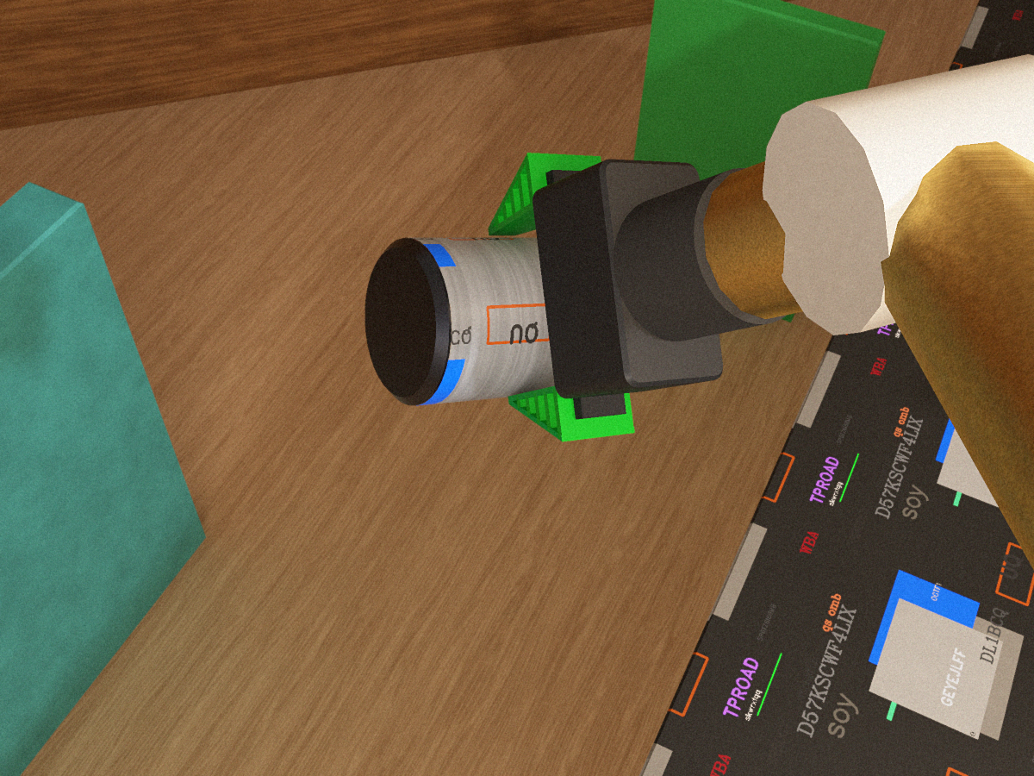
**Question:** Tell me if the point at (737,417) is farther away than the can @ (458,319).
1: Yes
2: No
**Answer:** 1

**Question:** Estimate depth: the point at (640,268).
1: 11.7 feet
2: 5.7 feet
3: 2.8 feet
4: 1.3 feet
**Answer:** 4

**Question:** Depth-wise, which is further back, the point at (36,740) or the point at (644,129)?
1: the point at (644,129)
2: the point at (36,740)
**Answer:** 1

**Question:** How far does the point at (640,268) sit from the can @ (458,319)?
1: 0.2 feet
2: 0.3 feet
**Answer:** 2

